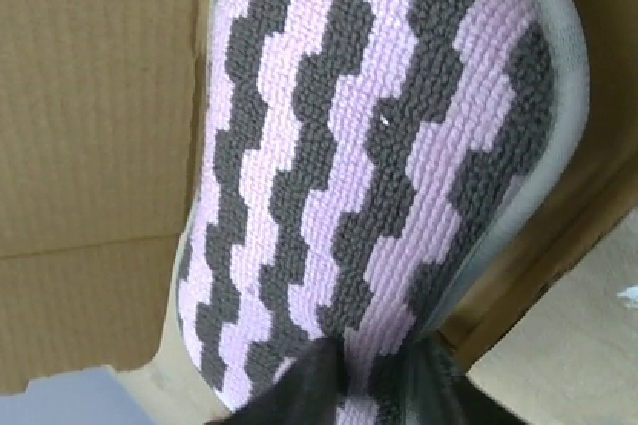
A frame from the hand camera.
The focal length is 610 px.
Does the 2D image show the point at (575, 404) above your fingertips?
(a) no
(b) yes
a
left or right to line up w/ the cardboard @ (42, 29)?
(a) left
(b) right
a
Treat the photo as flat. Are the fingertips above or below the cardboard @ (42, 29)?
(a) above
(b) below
b
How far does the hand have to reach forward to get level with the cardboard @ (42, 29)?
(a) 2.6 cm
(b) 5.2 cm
b
